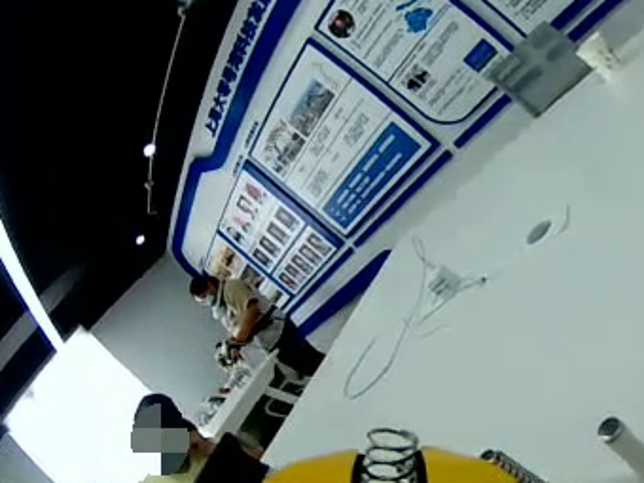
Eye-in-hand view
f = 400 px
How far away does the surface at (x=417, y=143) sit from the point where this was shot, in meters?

2.40 metres

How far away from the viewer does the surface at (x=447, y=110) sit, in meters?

2.16 metres

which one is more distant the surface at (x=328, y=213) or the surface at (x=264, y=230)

the surface at (x=264, y=230)

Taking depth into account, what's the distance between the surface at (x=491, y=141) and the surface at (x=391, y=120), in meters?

0.64 metres

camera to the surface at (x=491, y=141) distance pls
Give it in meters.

2.12 metres

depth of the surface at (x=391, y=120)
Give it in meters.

2.39 metres

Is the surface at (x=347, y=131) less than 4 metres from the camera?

yes

